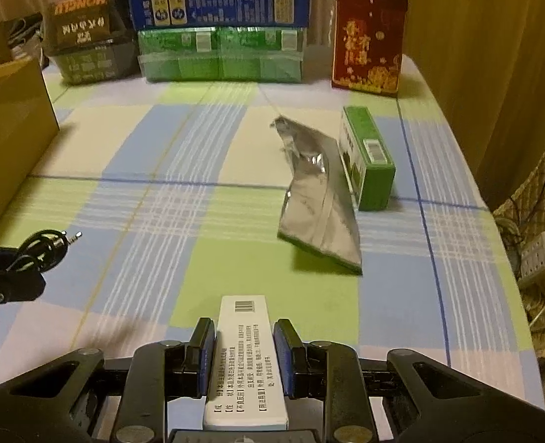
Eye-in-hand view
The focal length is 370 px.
> Need depth of point column 541, row 352 from the camera. Tell me briefly.
Looking through the camera, point column 541, row 352 is about 58.4 centimetres away.
> Calculate the distance from point column 50, row 190 to point column 241, row 327. Tell me briefly.
Measured in 3D, the distance from point column 50, row 190 to point column 241, row 327 is 38.4 centimetres.
> What's the distance from my viewpoint to point column 502, row 285? Tell me briefly.
The distance between the lens and point column 502, row 285 is 30.5 centimetres.
> What depth does the camera see point column 184, row 113 at? Tell me briefly.
Along the camera's viewing axis, point column 184, row 113 is 50.7 centimetres out.
> How far off is point column 241, row 327 from whoever took this picture? Tell me briefly.
From where the picture was taken, point column 241, row 327 is about 12.4 centimetres away.
